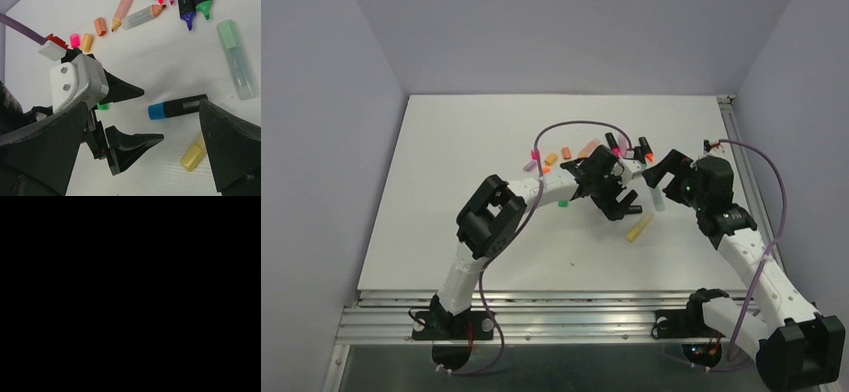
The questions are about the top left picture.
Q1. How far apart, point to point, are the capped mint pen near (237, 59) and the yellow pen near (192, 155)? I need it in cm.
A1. Somewhere around 15.6 centimetres.

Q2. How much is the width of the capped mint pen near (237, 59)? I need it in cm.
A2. 2.4 centimetres wide.

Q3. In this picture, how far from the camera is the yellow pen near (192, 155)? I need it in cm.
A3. That's 29.0 centimetres.

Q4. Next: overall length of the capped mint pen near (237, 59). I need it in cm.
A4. around 11.5 centimetres

